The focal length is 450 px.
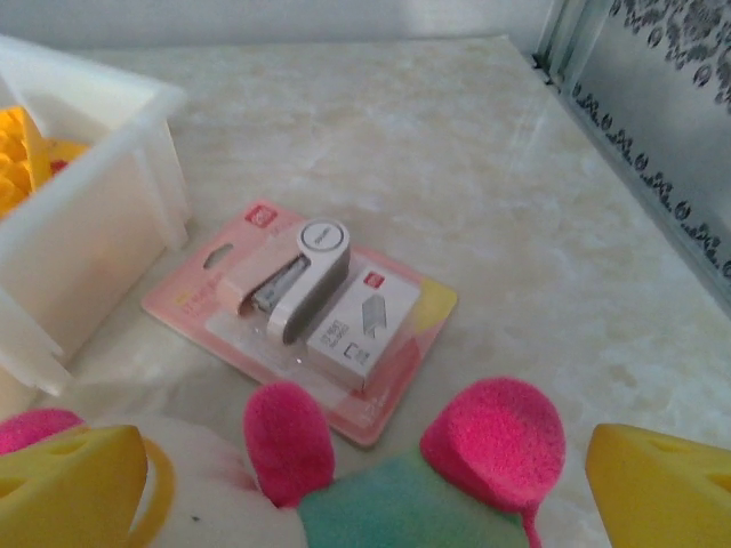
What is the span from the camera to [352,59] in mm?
389

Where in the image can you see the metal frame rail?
[632, 180]

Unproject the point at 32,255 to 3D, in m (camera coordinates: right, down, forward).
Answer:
(-0.118, -0.008, 0.157)

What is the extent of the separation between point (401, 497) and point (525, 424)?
40 mm

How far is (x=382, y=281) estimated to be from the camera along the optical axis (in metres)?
0.22

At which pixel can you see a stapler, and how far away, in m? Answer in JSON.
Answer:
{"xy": [303, 303], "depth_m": 0.201}

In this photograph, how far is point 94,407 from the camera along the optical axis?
7.58 inches

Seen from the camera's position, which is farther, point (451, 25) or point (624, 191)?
point (451, 25)

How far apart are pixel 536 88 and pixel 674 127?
11.1 centimetres

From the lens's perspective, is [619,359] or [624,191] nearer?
[619,359]

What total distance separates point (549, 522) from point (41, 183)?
26.5 centimetres

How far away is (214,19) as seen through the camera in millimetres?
386

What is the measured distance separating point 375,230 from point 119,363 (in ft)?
0.49

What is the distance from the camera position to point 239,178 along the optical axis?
0.29 m

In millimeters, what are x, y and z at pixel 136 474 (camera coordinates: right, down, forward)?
(-46, 39, 90)

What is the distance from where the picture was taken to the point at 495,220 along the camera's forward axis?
0.28 meters

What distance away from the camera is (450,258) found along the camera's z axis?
25.8cm

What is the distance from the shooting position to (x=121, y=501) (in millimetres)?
84

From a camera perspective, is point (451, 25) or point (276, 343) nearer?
point (276, 343)
